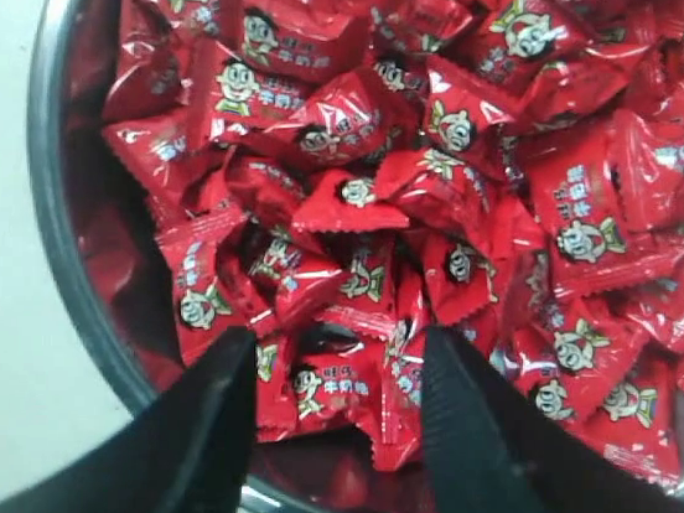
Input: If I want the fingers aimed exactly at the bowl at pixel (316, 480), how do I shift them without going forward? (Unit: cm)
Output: left 0.7 cm, down 5.6 cm
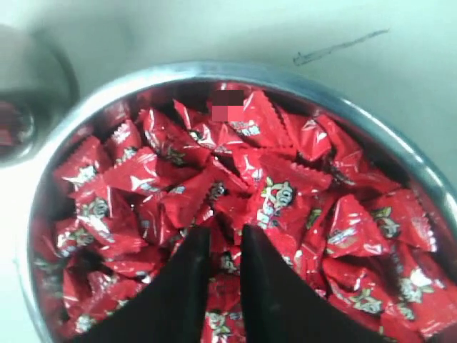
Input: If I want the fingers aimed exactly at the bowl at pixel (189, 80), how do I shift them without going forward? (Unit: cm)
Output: left 1.5 cm, up 5.0 cm
